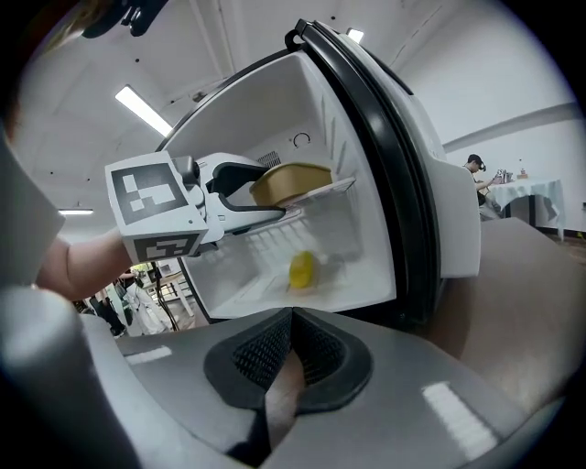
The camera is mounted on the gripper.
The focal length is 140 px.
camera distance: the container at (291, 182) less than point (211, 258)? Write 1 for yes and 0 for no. 1
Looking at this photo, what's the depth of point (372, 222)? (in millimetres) 178 millimeters
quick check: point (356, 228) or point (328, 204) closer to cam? point (356, 228)
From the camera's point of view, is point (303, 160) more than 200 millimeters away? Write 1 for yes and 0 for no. 1
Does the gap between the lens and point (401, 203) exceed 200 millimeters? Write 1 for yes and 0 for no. 0
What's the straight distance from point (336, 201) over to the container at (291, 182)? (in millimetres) 204 millimeters
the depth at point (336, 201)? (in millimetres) 358 millimeters
